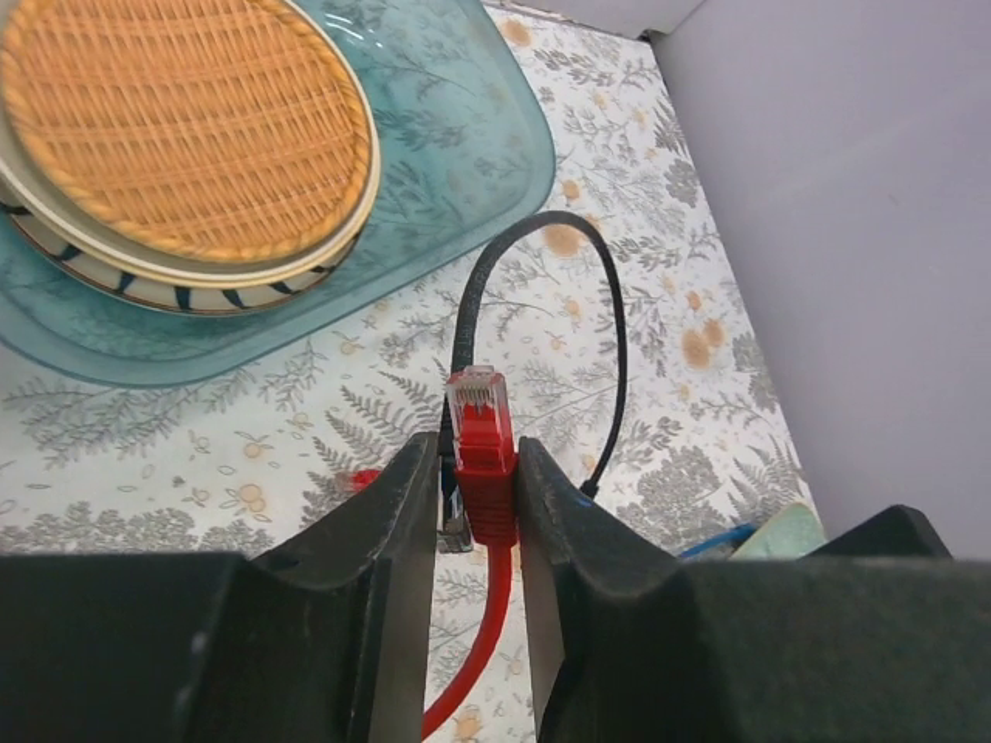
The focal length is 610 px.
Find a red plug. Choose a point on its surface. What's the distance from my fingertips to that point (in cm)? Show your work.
Where the fingertips would meet: pixel (477, 450), depth ≈ 14.9 cm
Red plug: pixel (476, 390), depth ≈ 13.3 cm
Ahead = object depth - fingertip depth = 13.3 - 14.9 = -1.6 cm
Right of the fingertips ≈ 0.0 cm
Down from the fingertips ≈ -1.5 cm
Distance = √(ahead² + right² + down²) = √((-1.6)² + 0.0² + (-1.5)²) = 2.2 cm
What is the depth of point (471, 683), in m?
0.167
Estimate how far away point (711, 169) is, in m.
0.711
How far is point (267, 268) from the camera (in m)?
0.318
